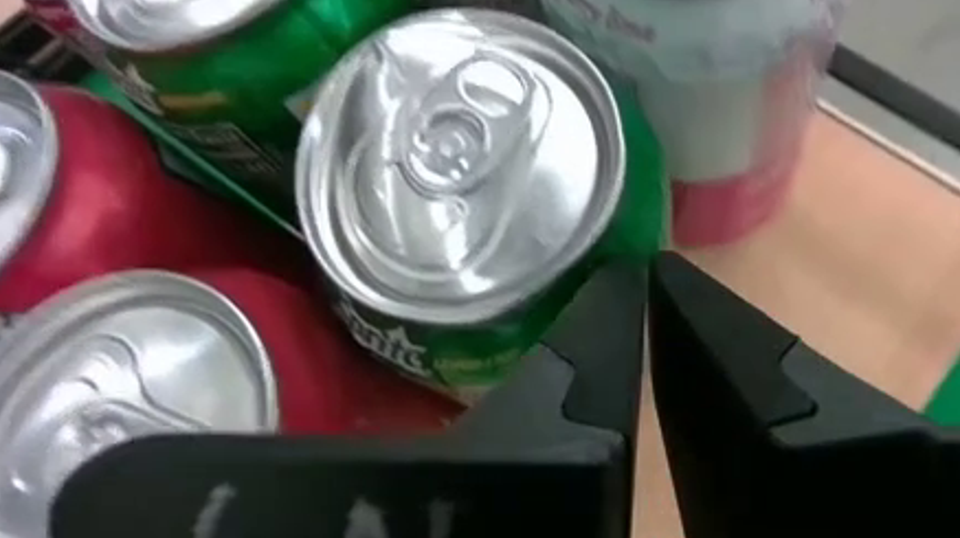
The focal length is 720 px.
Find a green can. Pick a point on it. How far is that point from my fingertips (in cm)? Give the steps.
Where the fingertips would meet: at (654, 286), depth ~ 10.9 cm
Green can: at (464, 192), depth ~ 10.7 cm
Ahead = object depth - fingertip depth = 10.7 - 10.9 = -0.2 cm
Right of the fingertips ~ -2.9 cm
Down from the fingertips ~ -1.4 cm
Distance = sqrt(ahead**2 + right**2 + down**2) = sqrt((-0.2)**2 + (-2.9)**2 + (-1.4)**2) = 3.2 cm
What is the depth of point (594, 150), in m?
0.110
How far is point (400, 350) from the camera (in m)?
0.111
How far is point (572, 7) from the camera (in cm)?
13.3
